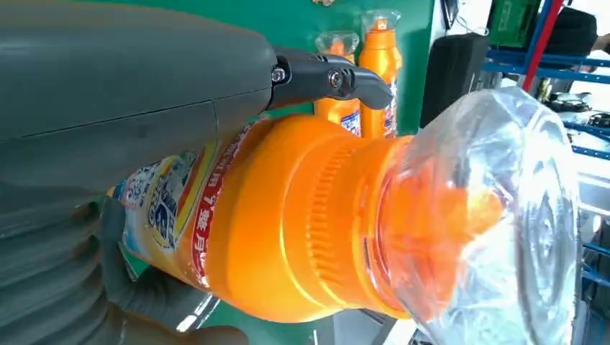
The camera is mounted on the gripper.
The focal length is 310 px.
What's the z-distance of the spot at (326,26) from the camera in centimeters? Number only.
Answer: 51.9
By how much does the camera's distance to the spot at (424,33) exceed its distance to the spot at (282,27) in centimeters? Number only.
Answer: 37.6
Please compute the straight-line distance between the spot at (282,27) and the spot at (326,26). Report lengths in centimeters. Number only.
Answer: 10.8
